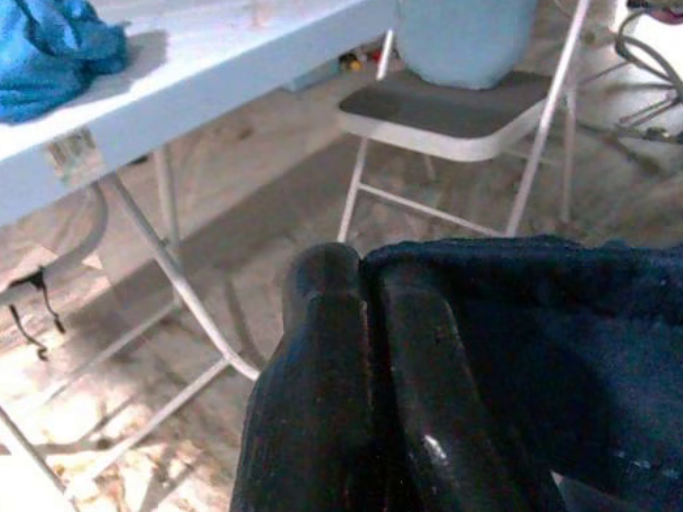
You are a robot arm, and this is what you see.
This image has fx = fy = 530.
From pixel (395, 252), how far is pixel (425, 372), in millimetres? approx. 30 millimetres
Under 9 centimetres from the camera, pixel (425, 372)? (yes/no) yes
